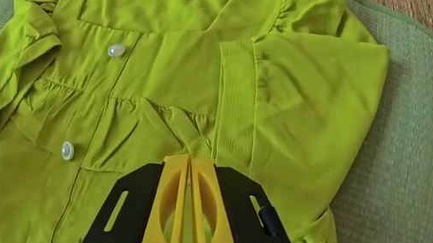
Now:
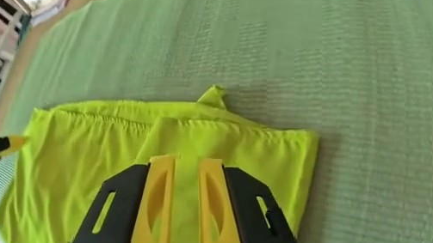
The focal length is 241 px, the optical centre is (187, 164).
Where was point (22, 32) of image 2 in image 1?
out of view
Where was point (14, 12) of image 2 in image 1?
out of view
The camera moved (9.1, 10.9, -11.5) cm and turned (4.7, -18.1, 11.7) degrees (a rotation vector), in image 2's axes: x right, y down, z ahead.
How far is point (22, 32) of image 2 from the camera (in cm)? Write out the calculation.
Same point in image 1: out of view, so can't triangulate
Depth by eye ≈ 90.0 cm
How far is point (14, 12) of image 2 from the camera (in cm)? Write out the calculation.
Same point in image 1: out of view, so can't triangulate
Depth by eye ≈ 91.0 cm
